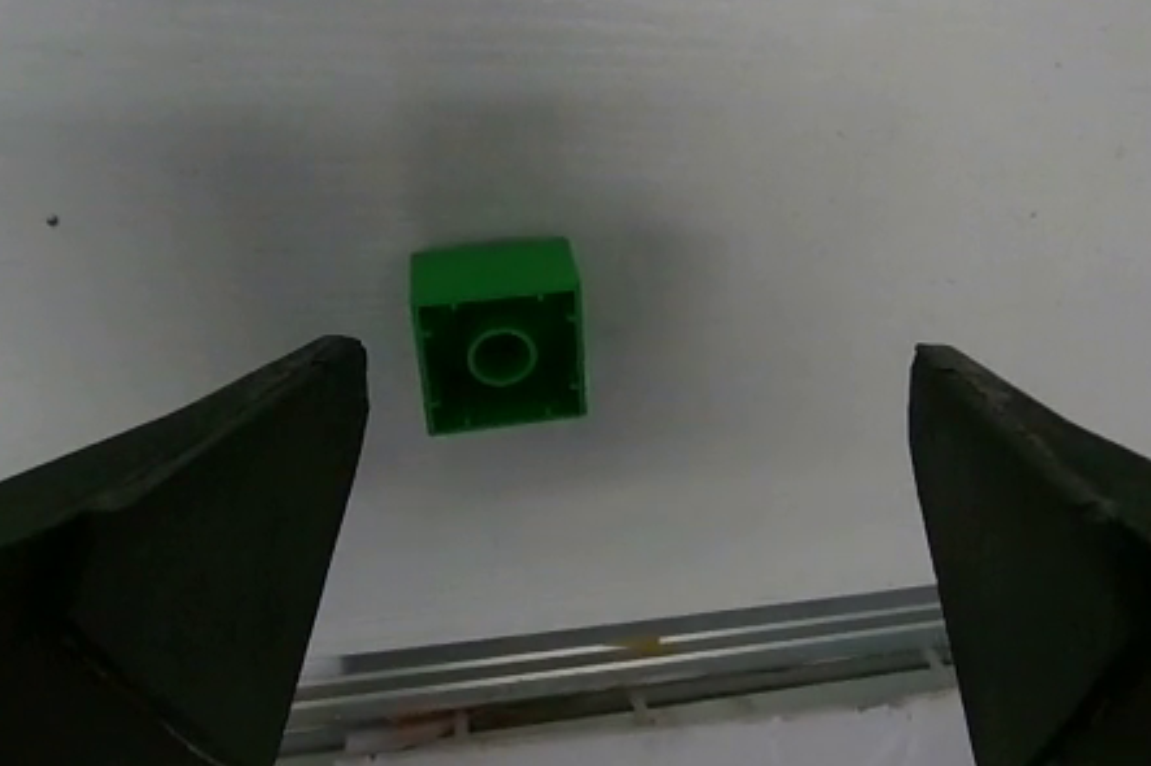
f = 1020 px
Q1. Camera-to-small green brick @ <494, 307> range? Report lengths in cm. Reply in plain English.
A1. That's 19.8 cm.

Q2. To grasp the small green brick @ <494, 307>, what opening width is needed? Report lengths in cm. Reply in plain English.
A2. Around 3.1 cm, I'd say.

